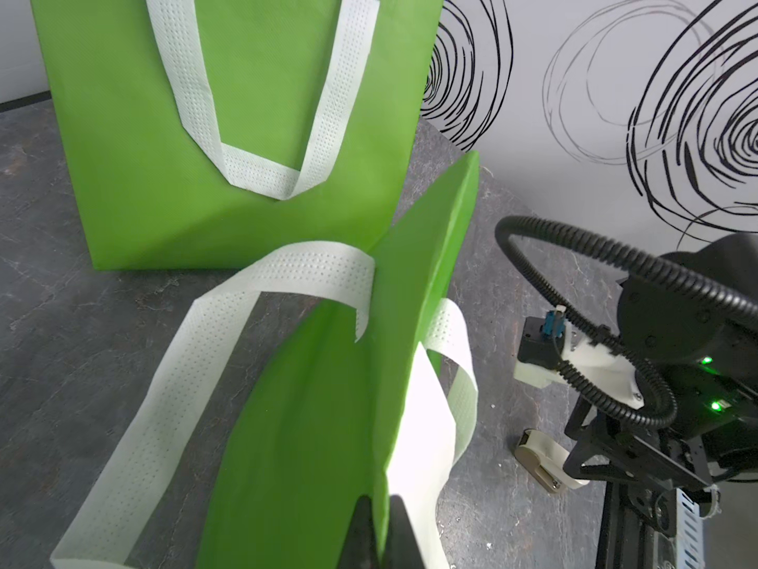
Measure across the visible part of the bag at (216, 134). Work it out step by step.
Actual size ≈ 23.8 cm
Opposite edges: (61, 134), (414, 134)
Apparent size = 414 - 61 = 353 px
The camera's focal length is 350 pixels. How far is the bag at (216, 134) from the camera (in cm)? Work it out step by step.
Depth = focal length × actual size / apparent size = 350 × 23.8 / 353 = 23.6 cm
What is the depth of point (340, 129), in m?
0.259
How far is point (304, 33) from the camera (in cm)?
23.0
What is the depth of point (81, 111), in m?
0.213
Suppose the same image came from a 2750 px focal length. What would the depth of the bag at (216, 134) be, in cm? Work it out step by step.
Depth = focal length × actual size / apparent size = 2750 × 23.8 / 353 = 185.4 cm
